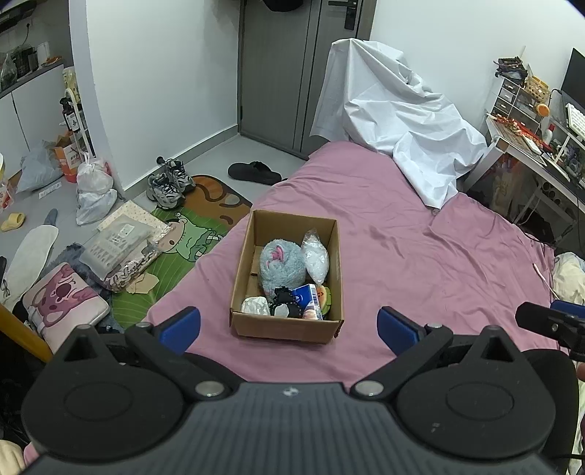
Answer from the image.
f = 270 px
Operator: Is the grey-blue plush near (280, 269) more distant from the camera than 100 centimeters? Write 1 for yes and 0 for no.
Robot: 0
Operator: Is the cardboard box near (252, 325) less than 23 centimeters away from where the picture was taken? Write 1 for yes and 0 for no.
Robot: 0
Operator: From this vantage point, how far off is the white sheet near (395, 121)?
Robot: Around 83.1 centimeters.
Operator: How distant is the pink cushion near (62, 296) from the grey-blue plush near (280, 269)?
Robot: Around 87.9 centimeters.
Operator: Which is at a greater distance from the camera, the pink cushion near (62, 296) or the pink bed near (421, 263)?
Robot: The pink cushion.
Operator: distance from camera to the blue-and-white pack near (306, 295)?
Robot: Around 39.7 centimeters.
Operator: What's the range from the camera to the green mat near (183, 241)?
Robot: Around 106.6 centimeters.
